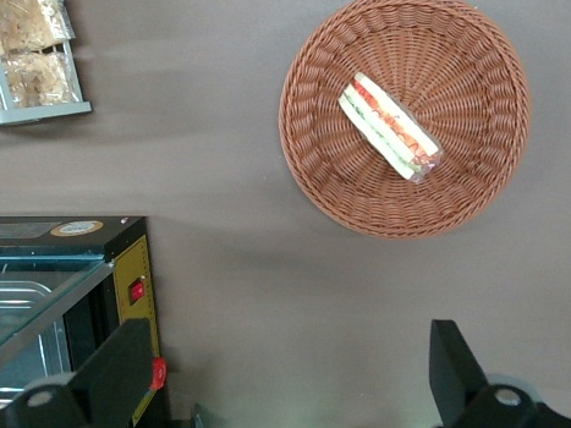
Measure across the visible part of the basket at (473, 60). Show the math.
True size ≈ 29.1 cm
Opposite edges: (279, 113), (528, 113)
Size in pixels = 528 − 279 = 249 px
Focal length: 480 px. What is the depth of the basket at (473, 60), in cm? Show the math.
Distance = focal length × true size ÷ size in pixels = 480 × 29.1 ÷ 249 = 56.1 cm
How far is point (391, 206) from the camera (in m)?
0.617
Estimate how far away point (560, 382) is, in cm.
68.5
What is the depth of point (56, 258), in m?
0.558
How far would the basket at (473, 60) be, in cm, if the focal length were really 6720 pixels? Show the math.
Distance = focal length × true size ÷ size in pixels = 6720 × 29.1 ÷ 249 = 785.3 cm
